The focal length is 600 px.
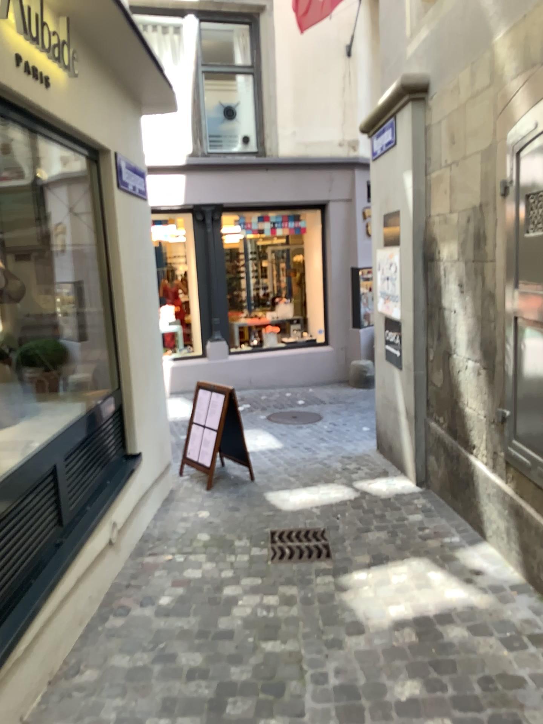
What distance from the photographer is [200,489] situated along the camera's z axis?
486cm

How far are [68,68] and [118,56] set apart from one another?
69cm

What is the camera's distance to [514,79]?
272 centimetres

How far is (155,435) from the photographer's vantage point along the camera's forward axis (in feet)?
14.8

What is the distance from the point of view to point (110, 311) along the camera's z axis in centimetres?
366

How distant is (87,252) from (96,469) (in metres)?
1.33

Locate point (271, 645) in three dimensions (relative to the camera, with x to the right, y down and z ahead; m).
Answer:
(0.00, 1.24, 2.59)

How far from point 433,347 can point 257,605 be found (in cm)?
221

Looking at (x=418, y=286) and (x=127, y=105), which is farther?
(x=418, y=286)

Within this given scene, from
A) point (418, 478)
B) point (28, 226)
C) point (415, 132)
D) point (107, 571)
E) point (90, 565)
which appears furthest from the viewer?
point (418, 478)

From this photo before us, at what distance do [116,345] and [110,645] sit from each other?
1745mm

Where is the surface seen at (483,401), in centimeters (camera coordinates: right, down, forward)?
(120, 24, 338)

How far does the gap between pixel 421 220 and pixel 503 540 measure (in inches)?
89.6

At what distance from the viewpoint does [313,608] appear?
9.52ft

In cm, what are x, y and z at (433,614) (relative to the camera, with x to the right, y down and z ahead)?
(74, 117, 275)

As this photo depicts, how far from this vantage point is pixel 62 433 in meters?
2.72

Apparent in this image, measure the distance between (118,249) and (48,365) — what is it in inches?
33.4

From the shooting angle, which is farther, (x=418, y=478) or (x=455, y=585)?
(x=418, y=478)

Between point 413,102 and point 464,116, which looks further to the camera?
point 413,102

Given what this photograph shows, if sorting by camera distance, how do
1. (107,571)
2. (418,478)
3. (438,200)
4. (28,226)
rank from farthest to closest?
(418,478) → (438,200) → (28,226) → (107,571)

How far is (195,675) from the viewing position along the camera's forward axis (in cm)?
237

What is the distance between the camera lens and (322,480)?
16.4 ft

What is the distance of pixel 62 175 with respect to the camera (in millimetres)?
3592
